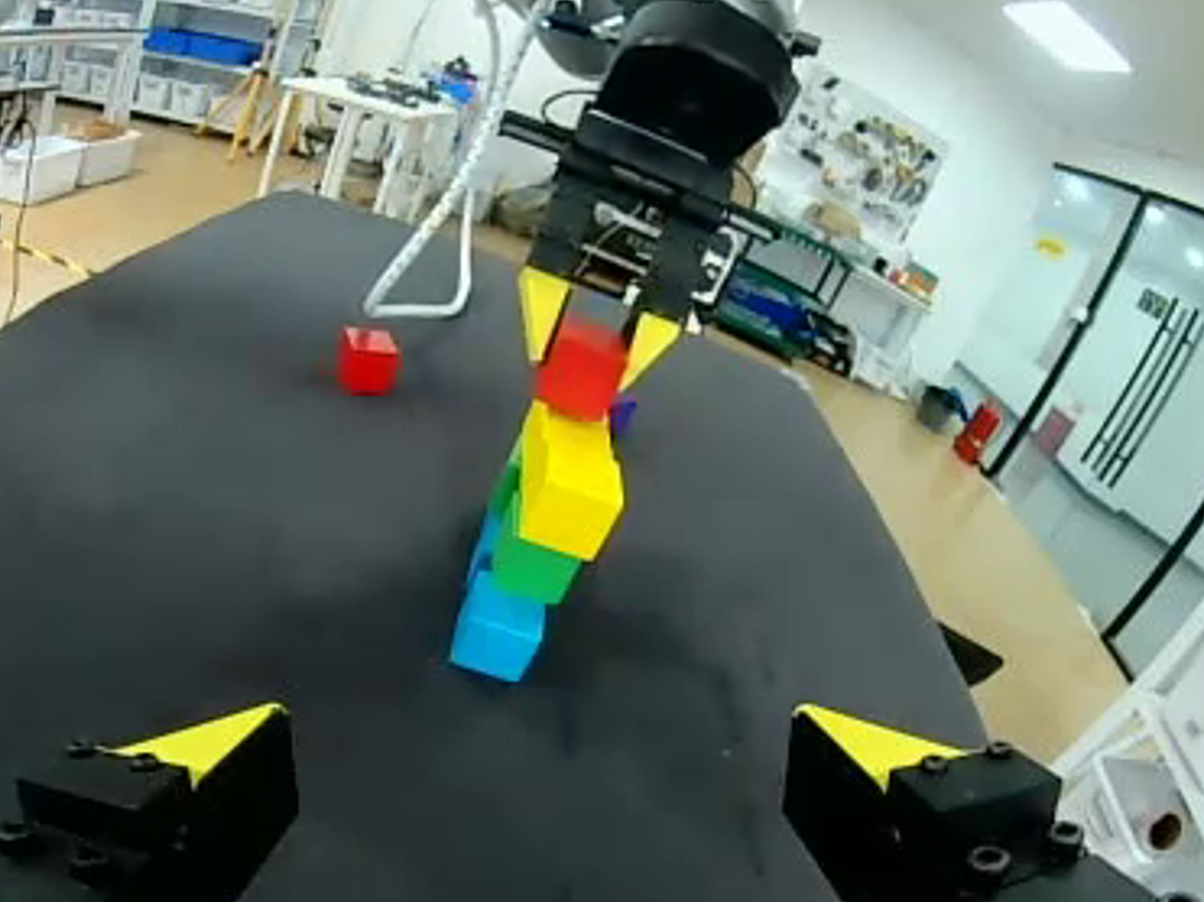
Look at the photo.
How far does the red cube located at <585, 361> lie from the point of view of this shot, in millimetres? 279 mm.
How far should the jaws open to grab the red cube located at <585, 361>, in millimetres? 32 mm.
